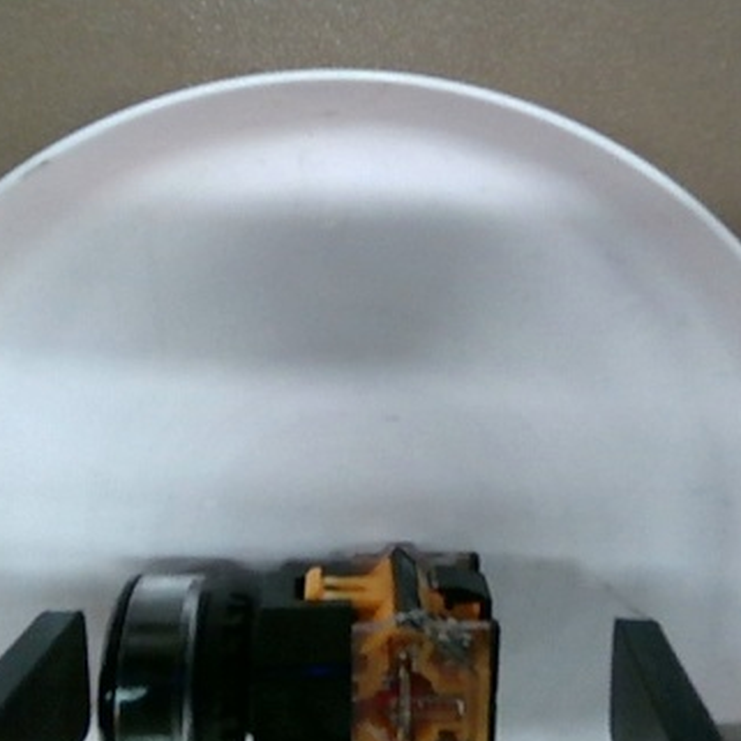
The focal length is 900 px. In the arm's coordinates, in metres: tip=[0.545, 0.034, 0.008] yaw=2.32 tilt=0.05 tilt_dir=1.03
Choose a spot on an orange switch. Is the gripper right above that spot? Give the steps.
Orange switch: pixel (365, 682)
Where the gripper would land: (357, 640)
Offset right in the picture ≈ 0.002 m
Offset up in the picture ≈ -0.001 m
Picture right, in the arm's axes = (cos(yaw), sin(yaw)) = (cos(2.32), sin(2.32)) = (-0.681, 0.732)
Picture up, in the arm's axes = (-sin(yaw), cos(yaw)) = (-0.732, -0.681)
Move = offset right · picture right + offset up · picture up = 0.002 · (-0.681, 0.732) + (-0.001) · (-0.732, -0.681) = (-0.001, 0.002) m
Goal = tip + move = (0.545, 0.034) + (-0.001, 0.002) = (0.544, 0.036) m
Length of the move = √((-0.001)² + 0.002²) = 0.002 m
Lined up (within 0.02 m)? 0.002 < 0.02, so yes
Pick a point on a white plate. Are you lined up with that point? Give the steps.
White plate: pixel (342, 289)
Where the gripper would land: (357, 640)
Offset right in the picture ≈ -0.001 m
Offset up in the picture ≈ 0.064 m
Picture right, in the arm's axes = (cos(yaw), sin(yaw)) = (cos(2.32), sin(2.32)) = (-0.681, 0.732)
Picture up, in the arm's axes = (-sin(yaw), cos(yaw)) = (-0.732, -0.681)
Move = offset right · picture right + offset up · picture up = -0.001 · (-0.681, 0.732) + 0.064 · (-0.732, -0.681) = (-0.046, -0.044) m
Goal = tip + move = (0.545, 0.034) + (-0.046, -0.044) = (0.499, -0.010) m
Length of the move = √((-0.046)² + (-0.044)²) = 0.064 m
Lined up (within 0.02 m)? 0.064 ≥ 0.02, so no
